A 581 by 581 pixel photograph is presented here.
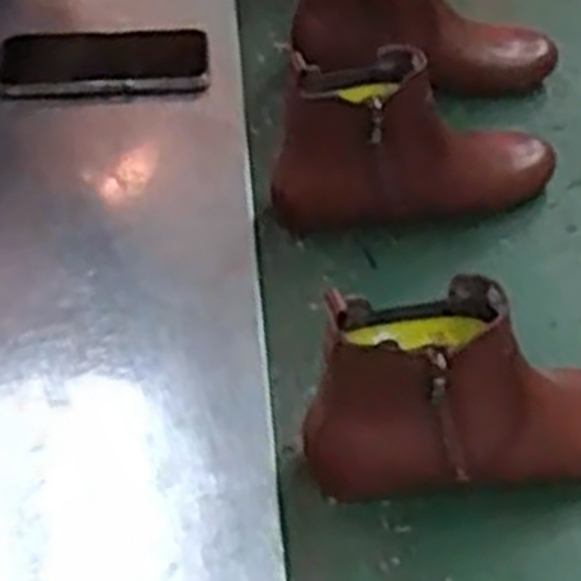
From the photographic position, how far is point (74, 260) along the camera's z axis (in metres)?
0.803

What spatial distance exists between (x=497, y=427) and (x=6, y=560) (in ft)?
0.919

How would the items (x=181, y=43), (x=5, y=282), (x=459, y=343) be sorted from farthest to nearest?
(x=181, y=43)
(x=5, y=282)
(x=459, y=343)

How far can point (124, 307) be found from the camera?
2.541ft

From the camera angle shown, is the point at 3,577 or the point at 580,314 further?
the point at 580,314

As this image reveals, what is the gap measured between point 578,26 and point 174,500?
2.177 feet

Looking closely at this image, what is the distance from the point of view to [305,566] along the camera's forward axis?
2.156ft

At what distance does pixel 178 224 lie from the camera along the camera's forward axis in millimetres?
839

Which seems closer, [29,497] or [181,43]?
[29,497]

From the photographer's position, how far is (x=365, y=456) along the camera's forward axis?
2.240 ft

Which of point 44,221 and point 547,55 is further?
point 547,55

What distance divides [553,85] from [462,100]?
3.69 inches

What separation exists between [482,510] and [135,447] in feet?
0.694

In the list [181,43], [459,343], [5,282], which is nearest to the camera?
[459,343]

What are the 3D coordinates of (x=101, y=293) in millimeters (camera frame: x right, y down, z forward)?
(-125, 1, 782)

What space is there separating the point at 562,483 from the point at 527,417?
76 mm

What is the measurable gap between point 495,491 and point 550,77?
45.5cm

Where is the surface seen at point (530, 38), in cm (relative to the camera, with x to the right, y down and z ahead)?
(21.2, -22.2, 100.0)

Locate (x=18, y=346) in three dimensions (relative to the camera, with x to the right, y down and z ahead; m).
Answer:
(-0.170, 0.034, 0.745)

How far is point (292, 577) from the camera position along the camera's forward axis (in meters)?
0.646

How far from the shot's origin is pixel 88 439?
0.699 m

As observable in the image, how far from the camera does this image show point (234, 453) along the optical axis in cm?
69.8

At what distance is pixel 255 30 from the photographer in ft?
3.462
